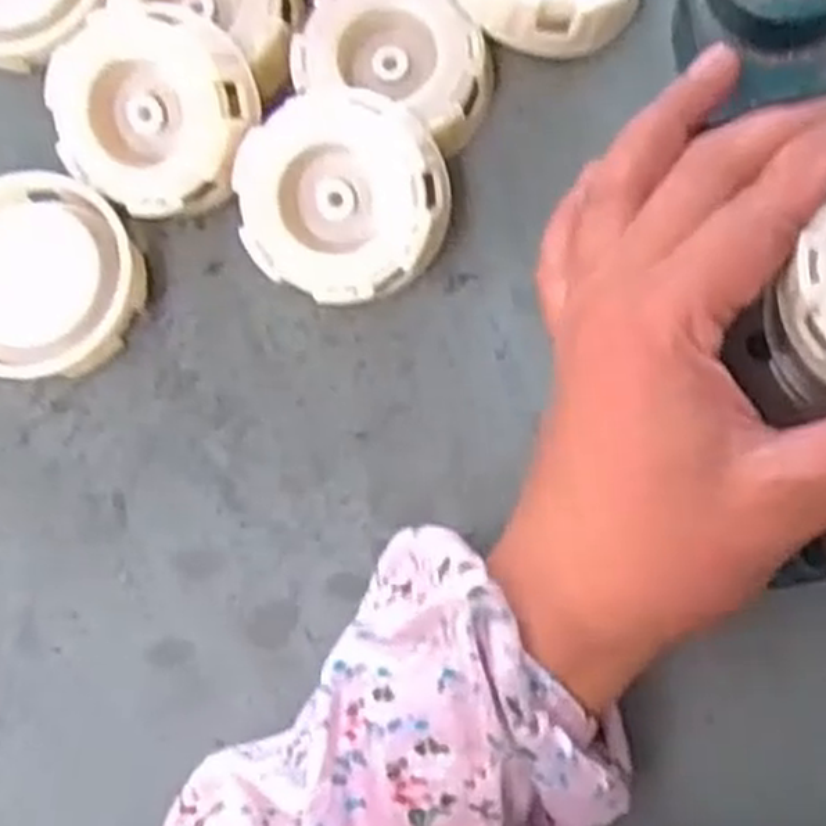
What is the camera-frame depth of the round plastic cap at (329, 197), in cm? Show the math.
Opposite edges: (232, 188), (450, 188)
True span parallel to the image plane ~ 6.7 cm
Span in pixels = 450 - 232 = 218 px
Focal length ~ 1100 px
Distance from the camera = focal length * true span / span in pixels = 1100 * 6.7 / 218 = 33.8 cm
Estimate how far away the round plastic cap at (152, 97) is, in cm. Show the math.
Opposite edges: (47, 108), (261, 108)
True span parallel to the image plane ~ 6.7 cm
Span in pixels = 261 - 47 = 214 px
Distance from the camera = focal length * true span / span in pixels = 1100 * 6.7 / 214 = 34.4 cm
